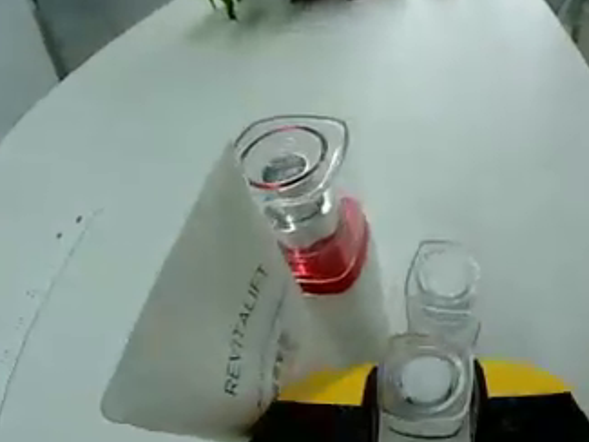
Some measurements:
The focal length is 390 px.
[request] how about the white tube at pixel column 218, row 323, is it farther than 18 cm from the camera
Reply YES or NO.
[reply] NO
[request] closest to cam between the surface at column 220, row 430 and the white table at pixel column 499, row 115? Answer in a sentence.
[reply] The closer one is the surface at column 220, row 430.
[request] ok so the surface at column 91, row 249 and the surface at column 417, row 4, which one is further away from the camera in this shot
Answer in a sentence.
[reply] It would be the surface at column 417, row 4.
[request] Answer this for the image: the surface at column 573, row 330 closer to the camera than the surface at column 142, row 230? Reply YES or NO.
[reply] YES
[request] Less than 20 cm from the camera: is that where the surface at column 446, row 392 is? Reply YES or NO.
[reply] YES
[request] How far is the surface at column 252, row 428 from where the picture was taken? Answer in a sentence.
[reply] The surface at column 252, row 428 sits about 8.2 cm away.
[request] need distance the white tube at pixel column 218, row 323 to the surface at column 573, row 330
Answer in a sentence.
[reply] It's about 23.1 cm.
